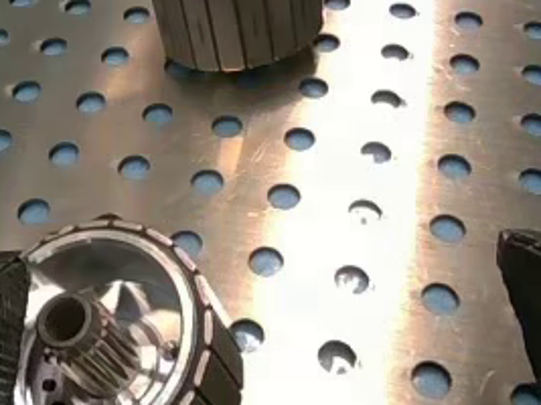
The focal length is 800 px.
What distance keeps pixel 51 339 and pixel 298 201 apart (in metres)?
0.067

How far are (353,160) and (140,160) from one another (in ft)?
0.145

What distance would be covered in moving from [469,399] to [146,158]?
0.078 meters

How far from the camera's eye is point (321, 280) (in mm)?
146

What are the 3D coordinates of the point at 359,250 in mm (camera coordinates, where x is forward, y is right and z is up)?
(151, 16, -9)

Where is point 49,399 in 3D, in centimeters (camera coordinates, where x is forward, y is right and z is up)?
(10.9, -3.1, -2.7)

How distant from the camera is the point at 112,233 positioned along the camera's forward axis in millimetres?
120

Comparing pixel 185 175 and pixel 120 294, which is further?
pixel 185 175

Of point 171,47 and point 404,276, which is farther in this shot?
point 171,47

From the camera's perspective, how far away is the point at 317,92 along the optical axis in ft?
0.588

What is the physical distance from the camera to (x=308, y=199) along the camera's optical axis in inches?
6.24

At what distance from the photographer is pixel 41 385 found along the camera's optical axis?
0.361 ft

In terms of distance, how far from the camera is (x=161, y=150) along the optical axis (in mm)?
167

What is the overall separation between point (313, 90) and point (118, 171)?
0.157 feet

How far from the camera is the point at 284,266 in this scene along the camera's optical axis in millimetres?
149

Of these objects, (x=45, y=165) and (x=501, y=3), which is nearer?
(x=45, y=165)

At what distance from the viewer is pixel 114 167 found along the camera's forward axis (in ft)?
0.539

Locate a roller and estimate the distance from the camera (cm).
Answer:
[118,369], 10.9 cm
